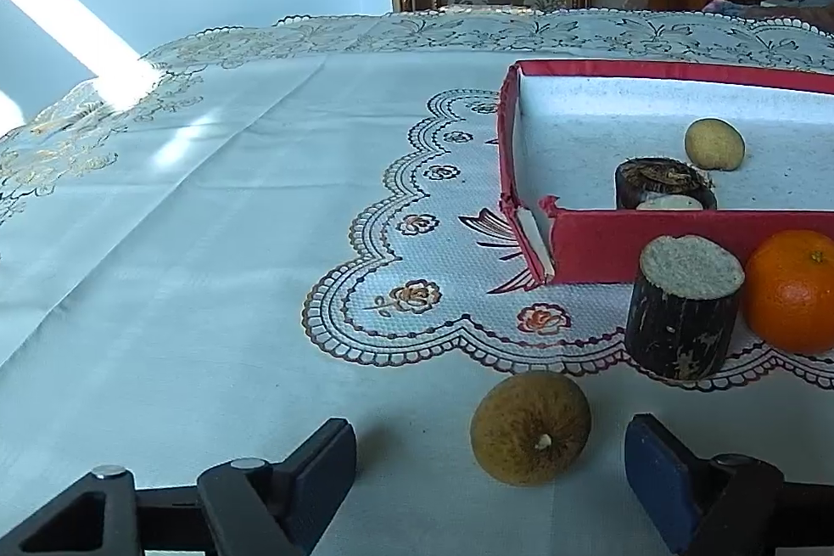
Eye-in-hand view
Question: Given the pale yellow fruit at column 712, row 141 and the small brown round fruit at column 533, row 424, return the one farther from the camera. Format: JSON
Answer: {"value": "pale yellow fruit"}

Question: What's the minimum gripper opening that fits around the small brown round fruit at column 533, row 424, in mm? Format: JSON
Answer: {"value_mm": 30}

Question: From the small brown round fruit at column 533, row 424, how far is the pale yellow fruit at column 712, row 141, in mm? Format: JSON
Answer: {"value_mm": 209}

